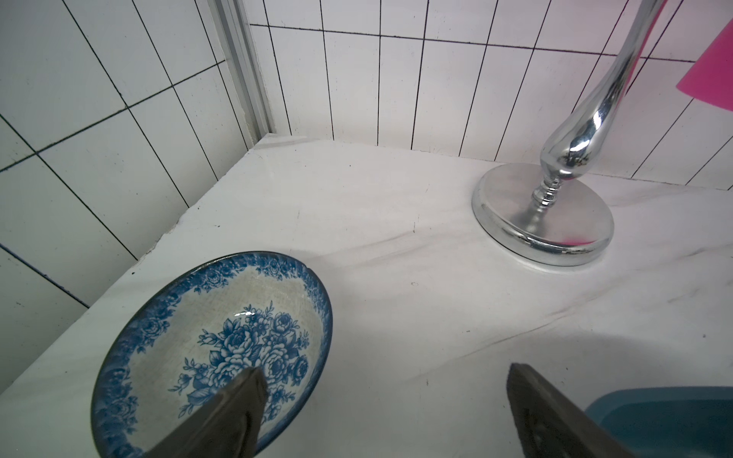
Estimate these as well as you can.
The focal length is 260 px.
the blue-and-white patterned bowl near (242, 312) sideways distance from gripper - Left 10.5 cm
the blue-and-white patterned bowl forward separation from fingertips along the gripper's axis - 9.1 cm
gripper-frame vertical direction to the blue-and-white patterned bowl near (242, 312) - Down
